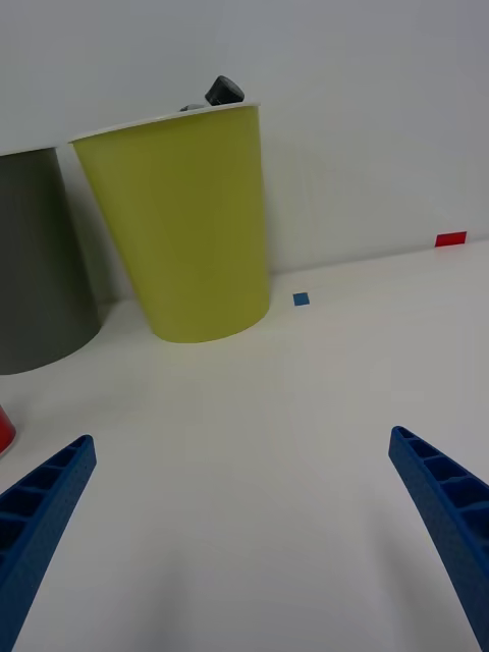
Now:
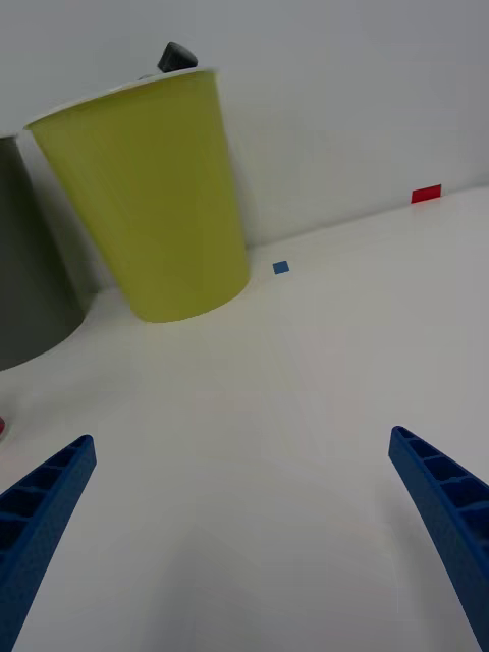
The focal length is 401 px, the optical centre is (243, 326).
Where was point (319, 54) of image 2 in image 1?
[360, 95]
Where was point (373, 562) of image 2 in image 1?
[381, 633]
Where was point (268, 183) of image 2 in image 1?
[296, 214]
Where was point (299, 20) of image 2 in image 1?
[343, 62]
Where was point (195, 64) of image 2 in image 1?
[241, 99]
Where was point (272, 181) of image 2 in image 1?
[300, 212]
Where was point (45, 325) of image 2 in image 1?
[63, 332]
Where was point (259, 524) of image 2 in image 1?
[265, 573]
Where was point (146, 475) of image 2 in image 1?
[153, 504]
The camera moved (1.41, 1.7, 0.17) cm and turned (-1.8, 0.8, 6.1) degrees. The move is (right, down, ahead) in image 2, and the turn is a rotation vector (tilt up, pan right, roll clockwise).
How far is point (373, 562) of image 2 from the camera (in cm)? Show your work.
In image 1: (381, 633)
Lens distortion: small
Corrected for the turn = (381, 633) rotated by (1.8, -0.8, -6.1) degrees = (402, 597)
Shift in y = 597 - 562 = 35 px
Pixels from centre = 597 - 326 = 271 px
Depth = (focal length · move down - pixels from centre · move ahead) / shift = (401 · 1.7 - 271 · 0.17) / 35 = (681.7 - 46.07) / 35 = 635.63 / 35 = 18.2 cm
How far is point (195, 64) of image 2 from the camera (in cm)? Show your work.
In image 1: (241, 99)
Lens distortion: small
Corrected for the turn = (241, 99) rotated by (1.8, -0.8, -6.1) degrees = (210, 84)
Shift in y = 84 - 64 = 20 px
Pixels from centre = 84 - 326 = -242 px
Depth = (focal length · move down - pixels from centre · move ahead) / shift = (401 · 1.7 - (-242) · 0.17) / 20 = (681.7 - (-41.14)) / 20 = 722.84 / 20 = 36.1 cm
